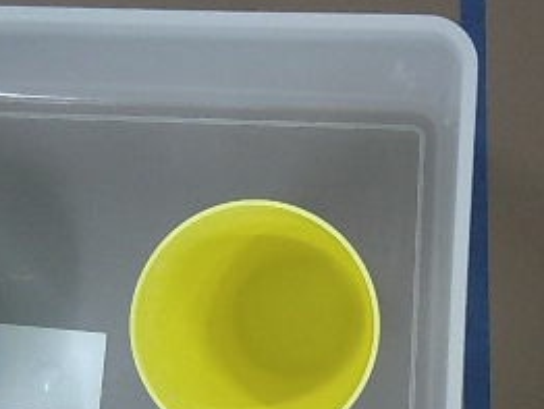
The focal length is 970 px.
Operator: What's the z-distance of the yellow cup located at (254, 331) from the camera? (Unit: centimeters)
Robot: 37.4cm from the camera.
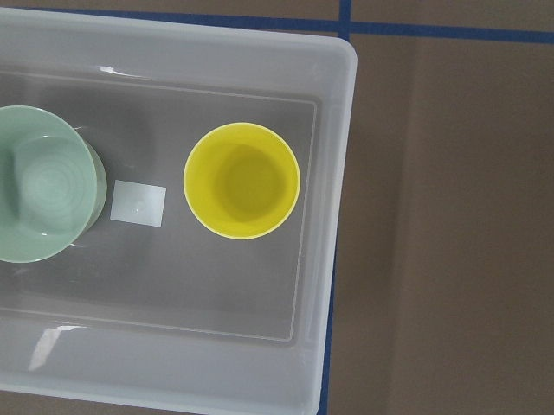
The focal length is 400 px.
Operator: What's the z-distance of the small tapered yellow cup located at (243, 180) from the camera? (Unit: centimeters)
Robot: 34.2cm from the camera.
